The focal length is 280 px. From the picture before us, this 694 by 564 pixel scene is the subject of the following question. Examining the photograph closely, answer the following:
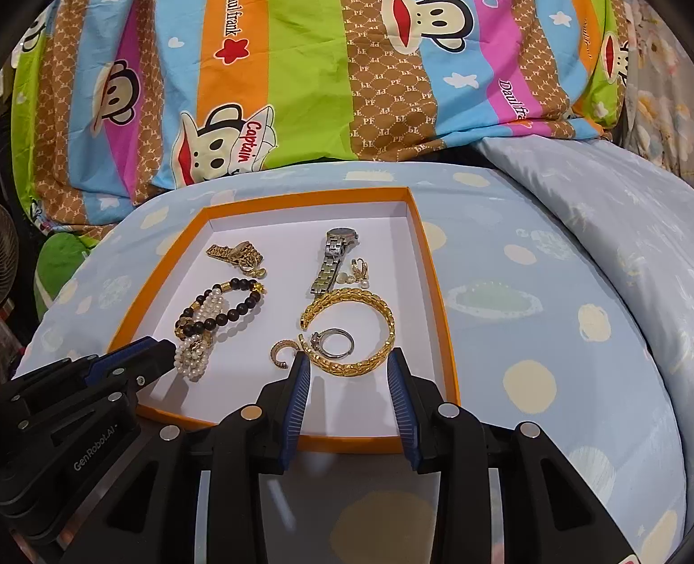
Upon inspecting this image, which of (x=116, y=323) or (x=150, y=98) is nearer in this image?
(x=116, y=323)

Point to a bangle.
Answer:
(351, 335)

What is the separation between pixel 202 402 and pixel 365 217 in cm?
20.8

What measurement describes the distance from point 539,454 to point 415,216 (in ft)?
0.647

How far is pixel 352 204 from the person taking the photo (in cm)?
25.6

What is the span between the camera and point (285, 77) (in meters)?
0.390

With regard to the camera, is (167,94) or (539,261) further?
(167,94)

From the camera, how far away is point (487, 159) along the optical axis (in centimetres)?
38.4

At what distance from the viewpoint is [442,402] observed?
81mm

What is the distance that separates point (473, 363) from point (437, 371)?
0.90 inches

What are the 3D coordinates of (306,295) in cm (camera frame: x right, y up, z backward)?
(-2.8, -0.9, -19.3)

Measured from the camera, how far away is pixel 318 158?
401mm

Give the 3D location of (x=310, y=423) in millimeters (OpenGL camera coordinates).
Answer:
(-18, -70, -124)

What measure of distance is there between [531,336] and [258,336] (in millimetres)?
176

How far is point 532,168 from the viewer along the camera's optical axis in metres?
0.277

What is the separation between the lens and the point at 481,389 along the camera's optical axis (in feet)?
0.419

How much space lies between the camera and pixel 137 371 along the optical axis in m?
0.108
